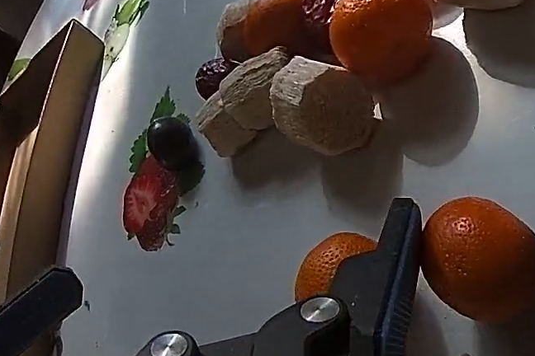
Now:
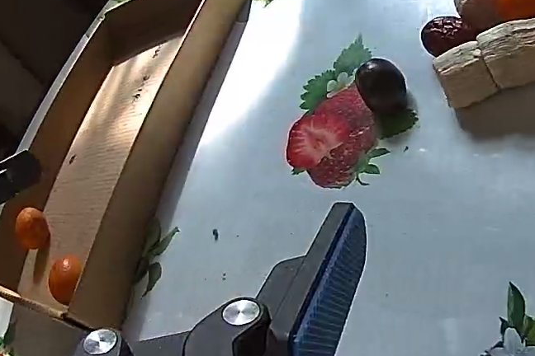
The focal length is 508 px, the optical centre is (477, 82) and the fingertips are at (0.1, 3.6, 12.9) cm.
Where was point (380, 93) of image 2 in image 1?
[172, 151]
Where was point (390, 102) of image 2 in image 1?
[182, 158]
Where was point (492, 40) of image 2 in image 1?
[229, 87]
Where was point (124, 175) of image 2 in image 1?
[16, 263]
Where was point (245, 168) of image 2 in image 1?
[100, 238]
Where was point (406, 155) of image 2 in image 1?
[197, 211]
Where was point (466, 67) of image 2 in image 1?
[215, 118]
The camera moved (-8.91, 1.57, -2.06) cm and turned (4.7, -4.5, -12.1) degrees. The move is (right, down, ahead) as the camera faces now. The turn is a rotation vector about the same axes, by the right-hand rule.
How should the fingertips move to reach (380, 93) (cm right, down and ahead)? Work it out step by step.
In image 1: (172, 151)
Lens distortion: too large to triangulate
Depth by eye ≈ 23.3 cm
Right of the camera = (x - centre x) · depth / focal length = (380 - 477) · 23.3 / 508 = -4.4 cm
Down from the camera = (y - centre y) · depth / focal length = (93 - 82) · 23.3 / 508 = 0.5 cm
Offset = (right, down, depth) - fingertips = (-4.4, 0.5, 23.3) - (0.1, 3.6, 12.9) = (-4.5, -3.1, 10.4) cm
Between the fingers? no
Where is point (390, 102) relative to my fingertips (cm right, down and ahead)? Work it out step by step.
In image 1: (182, 158)
Lens distortion: too large to triangulate
Depth by eye ≈ 23.5 cm
Right of the camera = (x - centre x) · depth / focal length = (390 - 477) · 23.5 / 508 = -4.0 cm
Down from the camera = (y - centre y) · depth / focal length = (102 - 82) · 23.5 / 508 = 0.9 cm
Offset = (right, down, depth) - fingertips = (-4.0, 0.9, 23.5) - (0.1, 3.6, 12.9) = (-4.1, -2.7, 10.6) cm
Between the fingers? no
